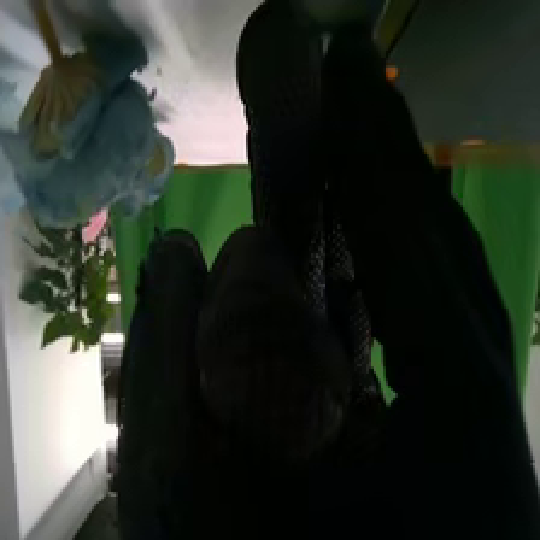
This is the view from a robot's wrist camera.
Let me check the distance from the spot at (44, 497) to the spot at (44, 408). In meters, please. Answer: 0.43
Please tell me the depth of the spot at (80, 309) as seen from the camera. In meters, please. Answer: 2.40
Estimate the distance from the camera to the spot at (78, 292). In meters, please. Answer: 2.40
What is the depth value of the spot at (22, 444)? In meters, please. Answer: 2.17
What is the depth value of the spot at (87, 268)? In meters, please. Answer: 2.40
What's the range from the camera to the spot at (83, 297)? In meters, please. Answer: 2.40
distance from camera to the spot at (44, 497)? In meters, please. Answer: 2.33
